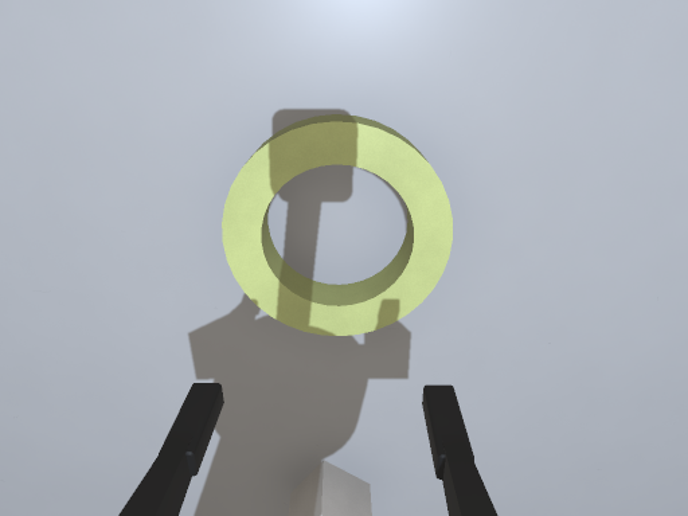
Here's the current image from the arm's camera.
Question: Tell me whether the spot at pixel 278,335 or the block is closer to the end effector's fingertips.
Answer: the spot at pixel 278,335

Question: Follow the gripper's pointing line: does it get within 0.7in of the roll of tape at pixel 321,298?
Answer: no

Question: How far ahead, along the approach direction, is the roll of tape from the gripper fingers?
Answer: approximately 4.2in

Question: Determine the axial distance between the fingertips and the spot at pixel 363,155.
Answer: approximately 4.0in

